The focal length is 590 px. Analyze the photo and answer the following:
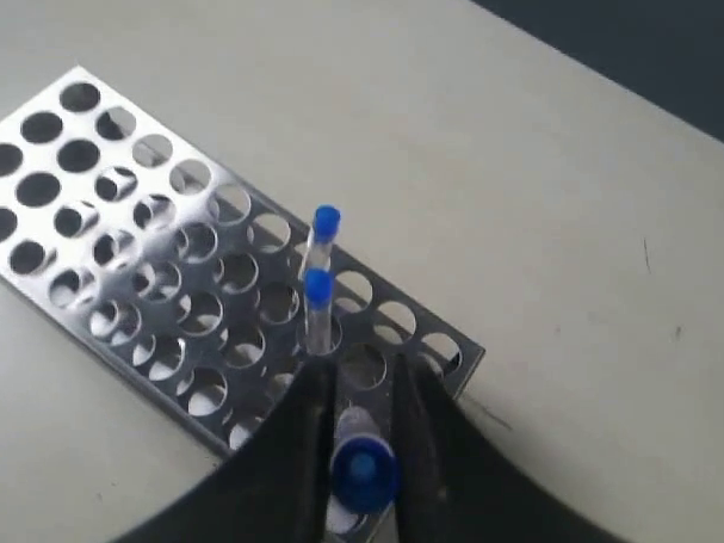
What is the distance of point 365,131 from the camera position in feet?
1.41

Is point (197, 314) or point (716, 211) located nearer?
point (197, 314)

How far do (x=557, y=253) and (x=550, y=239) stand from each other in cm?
1.1

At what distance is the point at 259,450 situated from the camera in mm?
82

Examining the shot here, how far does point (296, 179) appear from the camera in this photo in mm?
408

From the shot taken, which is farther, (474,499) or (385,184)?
(385,184)

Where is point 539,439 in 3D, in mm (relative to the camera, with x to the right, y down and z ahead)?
(105, 99, 354)

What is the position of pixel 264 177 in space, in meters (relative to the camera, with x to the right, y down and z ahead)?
(-0.068, -0.066, 0.407)

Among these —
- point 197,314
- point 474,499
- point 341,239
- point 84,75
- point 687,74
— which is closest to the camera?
point 474,499

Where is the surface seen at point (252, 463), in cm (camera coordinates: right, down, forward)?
(-1.4, 2.5, 7.9)

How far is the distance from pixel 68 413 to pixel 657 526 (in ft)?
1.10

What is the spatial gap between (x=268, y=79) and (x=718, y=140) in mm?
366

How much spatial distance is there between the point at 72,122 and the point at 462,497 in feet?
1.00

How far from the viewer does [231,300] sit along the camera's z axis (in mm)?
282

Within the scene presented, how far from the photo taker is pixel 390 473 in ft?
0.35

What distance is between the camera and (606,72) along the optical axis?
0.49 metres

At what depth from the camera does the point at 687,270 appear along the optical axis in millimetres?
411

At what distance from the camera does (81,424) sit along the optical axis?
33.3cm

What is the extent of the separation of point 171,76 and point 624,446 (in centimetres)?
39.4

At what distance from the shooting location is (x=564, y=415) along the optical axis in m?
0.36

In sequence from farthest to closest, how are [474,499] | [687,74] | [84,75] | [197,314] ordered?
[687,74]
[84,75]
[197,314]
[474,499]

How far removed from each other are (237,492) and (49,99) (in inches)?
12.08

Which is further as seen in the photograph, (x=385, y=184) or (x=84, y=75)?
(x=385, y=184)
